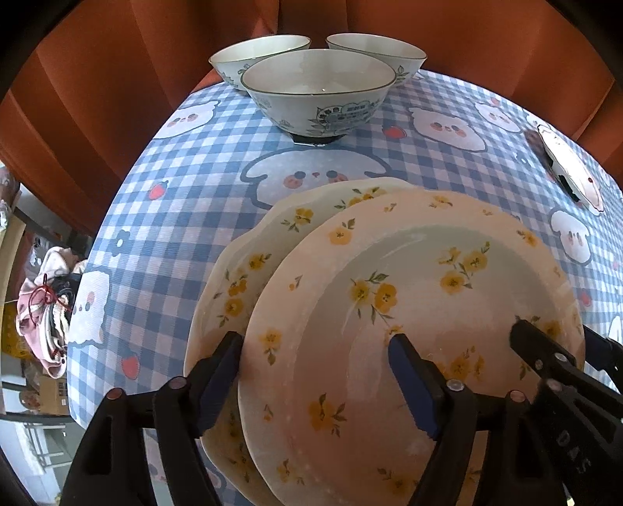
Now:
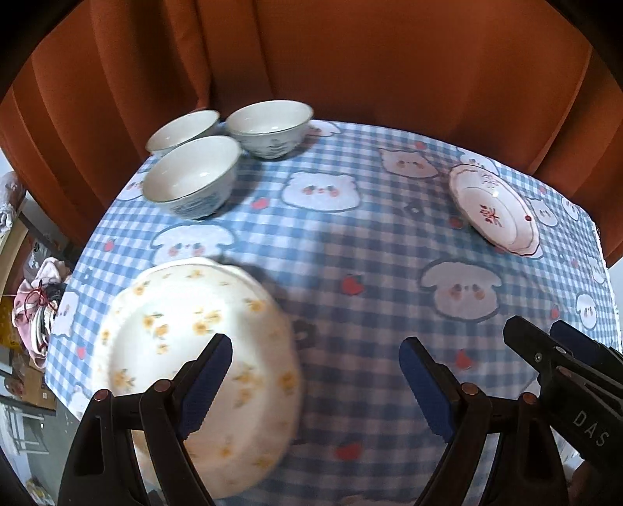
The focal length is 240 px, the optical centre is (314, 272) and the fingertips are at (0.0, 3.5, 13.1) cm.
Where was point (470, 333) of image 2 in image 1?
[583, 274]
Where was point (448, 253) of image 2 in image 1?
[557, 203]
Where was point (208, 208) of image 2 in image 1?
[349, 125]
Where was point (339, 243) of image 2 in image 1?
[490, 182]
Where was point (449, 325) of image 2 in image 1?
[574, 266]
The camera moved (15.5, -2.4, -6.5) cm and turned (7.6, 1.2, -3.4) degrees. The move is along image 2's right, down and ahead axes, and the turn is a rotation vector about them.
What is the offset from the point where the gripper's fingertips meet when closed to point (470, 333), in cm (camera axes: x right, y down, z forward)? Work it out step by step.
In image 1: (583, 274)
Lens distortion: too large to triangulate
Estimated depth ≈ 21.3 cm
Right of the camera ≈ 16.8 cm
Down from the camera ≈ 6.6 cm
Offset = (right, down, depth) - fingertips = (16.8, 6.6, 21.3) - (0.0, 3.5, 13.1) = (16.8, 3.1, 8.2) cm
If I closed now, would that point be between the fingertips? no
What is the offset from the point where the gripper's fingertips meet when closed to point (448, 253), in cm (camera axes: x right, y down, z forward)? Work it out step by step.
In image 1: (557, 203)
Lens distortion: too large to triangulate
Estimated depth ≈ 26.0 cm
Right of the camera ≈ 16.4 cm
Down from the camera ≈ -2.3 cm
Offset = (right, down, depth) - fingertips = (16.4, -2.3, 26.0) - (0.0, 3.5, 13.1) = (16.4, -5.8, 12.9) cm
If I closed now, would that point be between the fingertips? no
